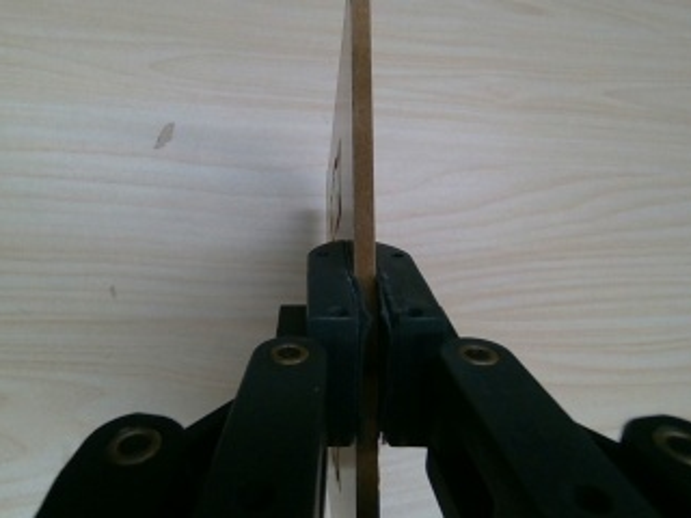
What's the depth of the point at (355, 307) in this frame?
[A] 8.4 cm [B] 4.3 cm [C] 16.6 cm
A
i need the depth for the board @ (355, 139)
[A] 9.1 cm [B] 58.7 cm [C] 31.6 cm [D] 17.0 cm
A
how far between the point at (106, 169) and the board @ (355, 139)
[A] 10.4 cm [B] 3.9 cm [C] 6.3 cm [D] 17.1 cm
D
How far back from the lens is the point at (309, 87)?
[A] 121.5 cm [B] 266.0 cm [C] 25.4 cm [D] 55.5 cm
C
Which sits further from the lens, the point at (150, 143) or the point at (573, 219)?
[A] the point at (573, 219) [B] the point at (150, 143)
A
